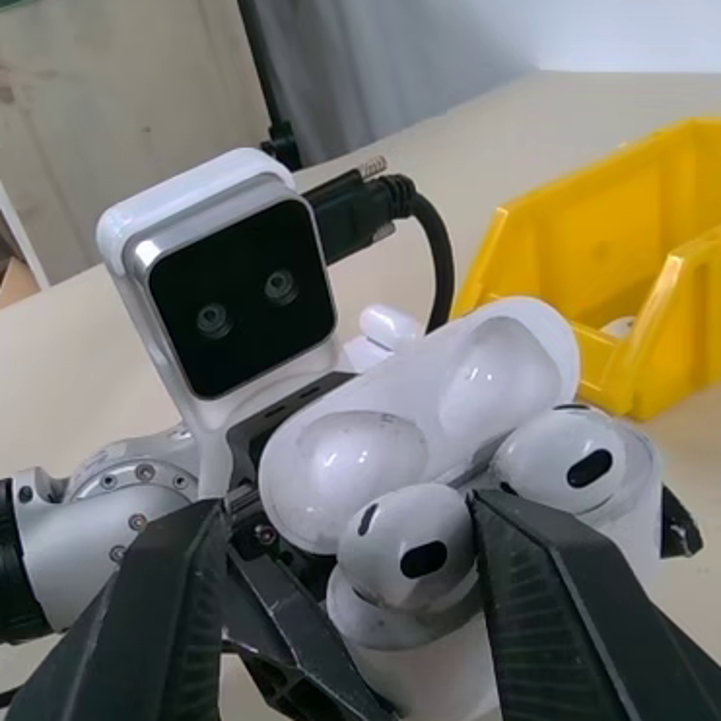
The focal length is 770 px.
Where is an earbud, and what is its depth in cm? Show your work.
Location: (562, 459)
Edge pixels: (510, 437), (623, 475)
Apparent span = √((623 − 510)² + (475 − 437)²) = 119 px
Actual span ≈ 1.6 cm
Distance from the camera = focal length × actual span ÷ apparent span = 770 × 1.6 ÷ 119 = 10.4 cm
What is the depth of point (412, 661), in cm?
10.4
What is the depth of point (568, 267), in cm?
39.7
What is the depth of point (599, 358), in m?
0.320
